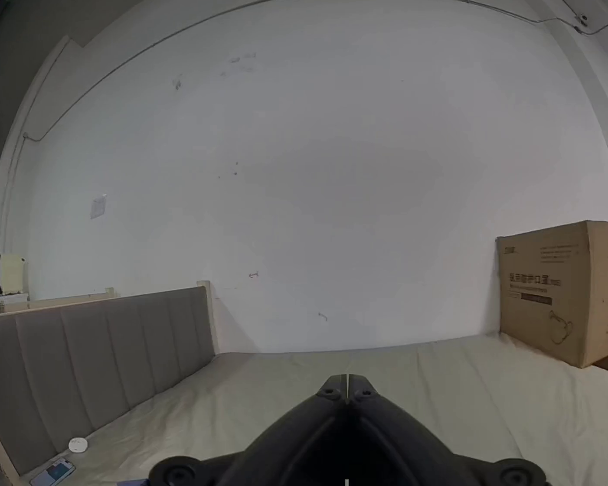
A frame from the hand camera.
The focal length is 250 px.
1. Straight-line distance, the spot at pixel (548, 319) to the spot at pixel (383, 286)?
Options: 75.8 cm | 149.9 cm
75.8 cm
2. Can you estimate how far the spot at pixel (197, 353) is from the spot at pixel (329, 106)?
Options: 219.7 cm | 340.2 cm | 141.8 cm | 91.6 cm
141.8 cm
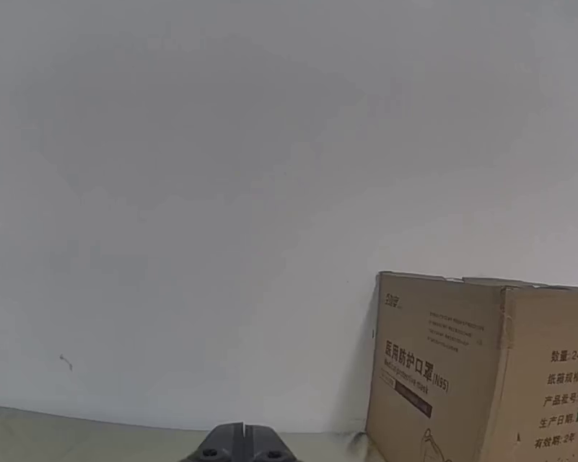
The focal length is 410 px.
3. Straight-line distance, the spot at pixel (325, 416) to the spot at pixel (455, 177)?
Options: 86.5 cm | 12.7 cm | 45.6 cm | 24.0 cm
86.5 cm
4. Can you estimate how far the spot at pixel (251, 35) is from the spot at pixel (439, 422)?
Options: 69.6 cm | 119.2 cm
119.2 cm
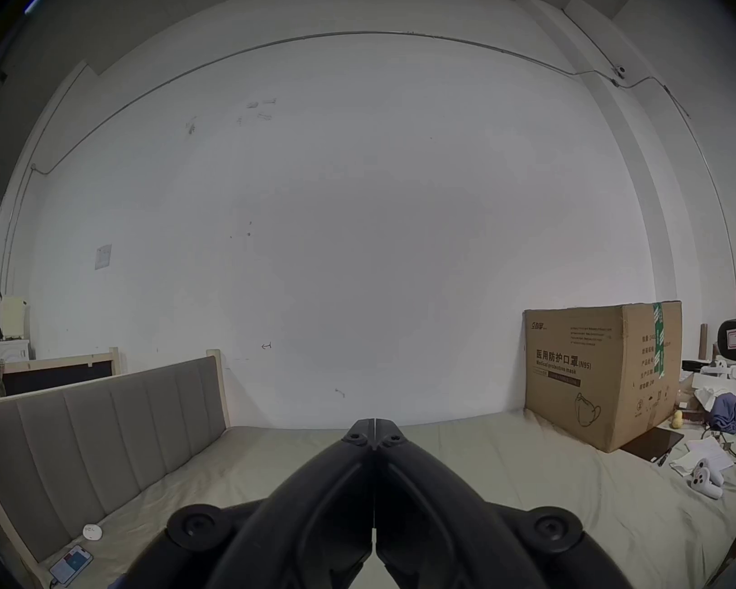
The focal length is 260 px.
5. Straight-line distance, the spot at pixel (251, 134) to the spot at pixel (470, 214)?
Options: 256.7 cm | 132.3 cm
132.3 cm
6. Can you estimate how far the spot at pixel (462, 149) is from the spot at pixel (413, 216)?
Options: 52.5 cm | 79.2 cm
52.5 cm
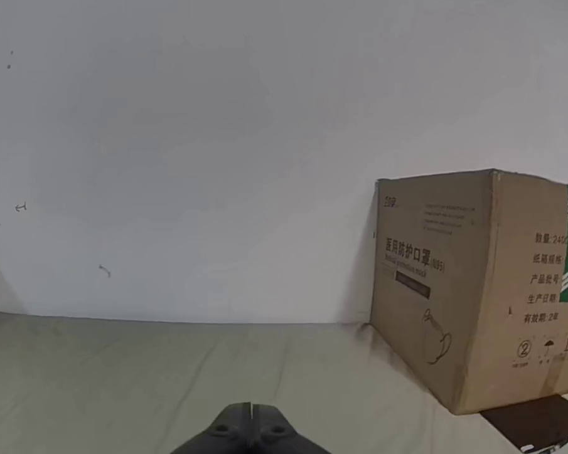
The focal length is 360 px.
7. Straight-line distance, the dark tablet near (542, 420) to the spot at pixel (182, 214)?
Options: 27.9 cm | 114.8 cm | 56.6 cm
114.8 cm
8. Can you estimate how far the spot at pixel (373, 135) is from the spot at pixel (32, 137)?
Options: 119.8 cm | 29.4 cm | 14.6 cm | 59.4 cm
119.8 cm
